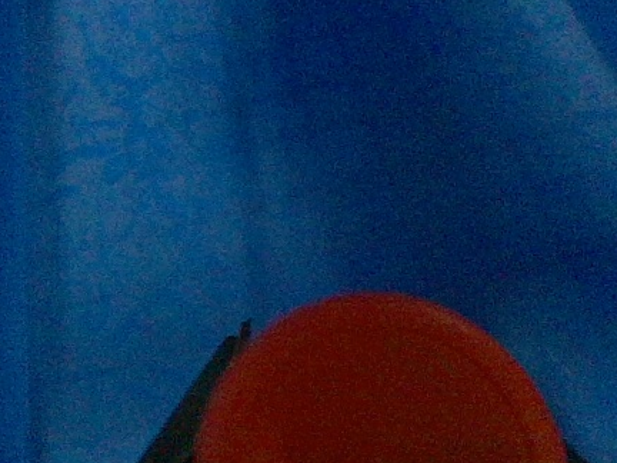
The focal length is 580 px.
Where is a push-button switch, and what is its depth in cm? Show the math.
Position in the image: (384, 437)
Edges: (202, 425), (556, 425)
Apparent size = 556 - 202 = 354 px
Actual size ≈ 3.9 cm
Depth = focal length * actual size / apparent size = 580 * 3.9 / 354 = 6.4 cm
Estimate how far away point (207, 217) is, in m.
0.296
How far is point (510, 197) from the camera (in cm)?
28.2
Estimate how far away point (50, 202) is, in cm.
31.2
